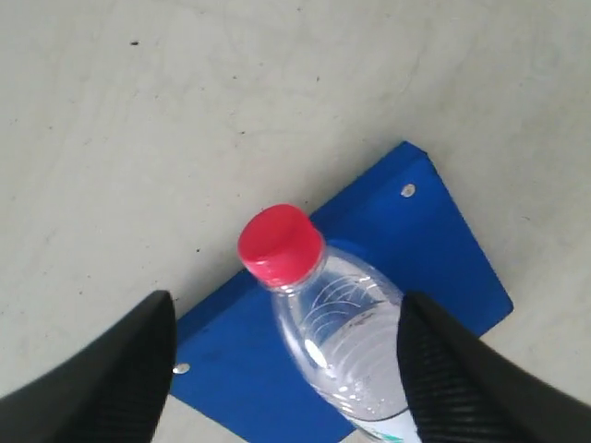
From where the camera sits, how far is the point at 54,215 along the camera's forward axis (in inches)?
8.55

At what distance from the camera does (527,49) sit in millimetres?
251

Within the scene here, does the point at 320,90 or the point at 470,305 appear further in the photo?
the point at 470,305

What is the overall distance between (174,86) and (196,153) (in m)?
0.033

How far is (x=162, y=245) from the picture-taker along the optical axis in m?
0.238

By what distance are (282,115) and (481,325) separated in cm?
19.5

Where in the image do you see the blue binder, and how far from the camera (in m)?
(416, 250), 0.258 m

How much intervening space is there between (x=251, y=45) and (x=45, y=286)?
156 mm

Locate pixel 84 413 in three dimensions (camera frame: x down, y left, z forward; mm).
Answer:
(30, 30, 66)

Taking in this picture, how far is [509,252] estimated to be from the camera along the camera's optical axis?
307 millimetres

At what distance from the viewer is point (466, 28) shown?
0.237 m

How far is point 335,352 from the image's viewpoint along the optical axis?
0.673 ft

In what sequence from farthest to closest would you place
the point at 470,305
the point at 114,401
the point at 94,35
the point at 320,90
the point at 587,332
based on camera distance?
the point at 587,332 → the point at 470,305 → the point at 320,90 → the point at 94,35 → the point at 114,401

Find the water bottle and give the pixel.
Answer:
(346,333)

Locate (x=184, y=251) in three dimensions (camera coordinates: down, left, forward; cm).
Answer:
(2.6, 5.9, 24.3)

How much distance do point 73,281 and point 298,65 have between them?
0.157 metres

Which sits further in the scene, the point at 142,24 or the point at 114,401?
the point at 142,24

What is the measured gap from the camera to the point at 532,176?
0.940 ft

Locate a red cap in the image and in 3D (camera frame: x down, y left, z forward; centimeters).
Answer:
[279,242], at (1.5, 0.6, 17.7)

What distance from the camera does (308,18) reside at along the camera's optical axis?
0.214m
